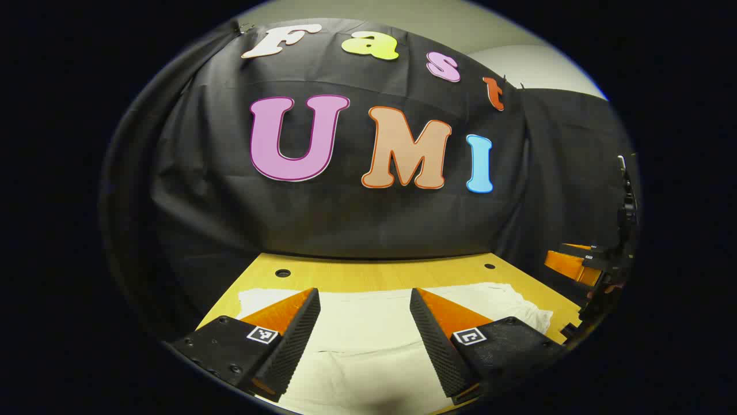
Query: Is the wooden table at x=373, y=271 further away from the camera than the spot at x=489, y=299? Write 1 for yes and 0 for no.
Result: 1
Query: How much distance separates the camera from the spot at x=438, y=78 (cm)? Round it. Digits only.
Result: 44
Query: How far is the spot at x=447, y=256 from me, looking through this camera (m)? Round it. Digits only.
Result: 0.67
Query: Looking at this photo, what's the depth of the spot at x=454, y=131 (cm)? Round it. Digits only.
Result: 52
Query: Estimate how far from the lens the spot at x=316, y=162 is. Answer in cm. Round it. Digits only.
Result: 49
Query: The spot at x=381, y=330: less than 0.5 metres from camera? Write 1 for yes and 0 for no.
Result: 1
